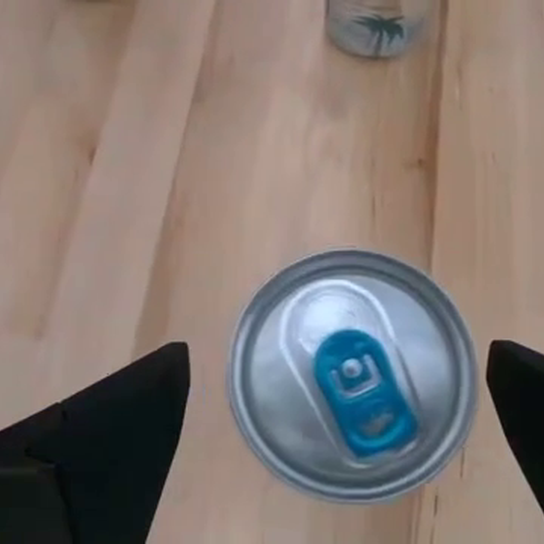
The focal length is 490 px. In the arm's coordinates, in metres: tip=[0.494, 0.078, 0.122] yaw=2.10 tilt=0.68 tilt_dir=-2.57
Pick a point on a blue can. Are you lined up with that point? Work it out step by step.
Blue can: pixel (351, 375)
Where the gripper would land if lowered straight down: (346, 358)
Gap right in the picture ≈ 0.001 m
Gap up in the picture ≈ -0.005 m
Picture right, in the arm's axes = (cos(yaw), sin(yaw)) = (cos(2.10), sin(2.10)) = (-0.505, 0.863)
Picture up, in the arm's axes = (-sin(yaw), cos(yaw)) = (-0.863, -0.505)
Move = gap right * picture right + gap up * picture up = 0.001 * (-0.505, 0.863) + (-0.005) * (-0.863, -0.505) = (0.004, 0.003) m
Goal = tip + move = (0.494, 0.078) + (0.004, 0.003) = (0.498, 0.081) m
Distance to move = sqrt(0.004^2 + 0.003^2) = 0.005 m
Lined up (within 0.02 m)? 0.005 < 0.02, so yes
